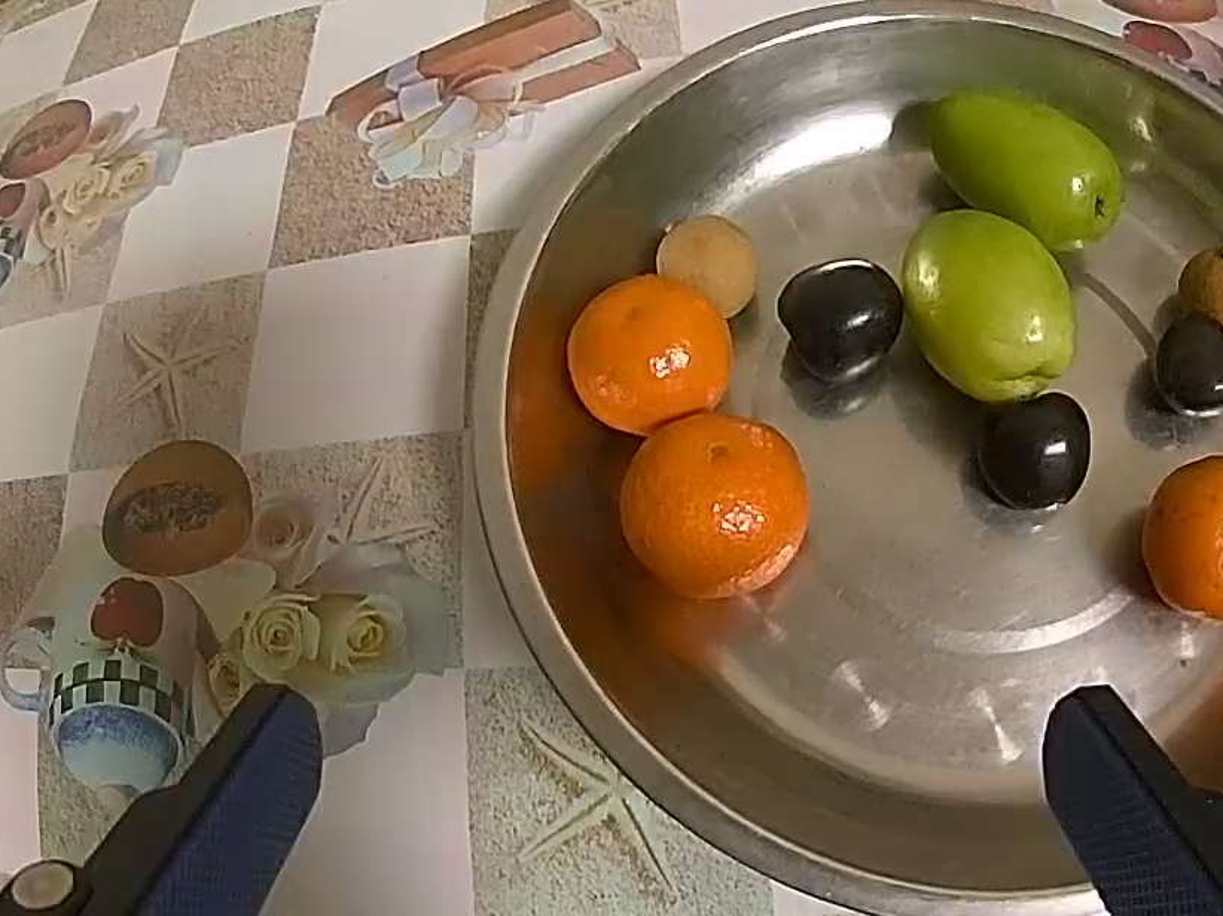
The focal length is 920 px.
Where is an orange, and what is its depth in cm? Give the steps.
Pixel: (717, 507)
Opposite edges: (619, 505), (807, 505)
Size in pixels = 807 - 619 = 188 px
Actual size ≈ 3.9 cm
Distance from the camera = focal length · actual size / size in pixels = 920 · 3.9 / 188 = 19.1 cm
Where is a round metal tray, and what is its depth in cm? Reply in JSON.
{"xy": [848, 721], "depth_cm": 19.5}
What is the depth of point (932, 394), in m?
0.22
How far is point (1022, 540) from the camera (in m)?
0.21
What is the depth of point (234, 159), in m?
0.28
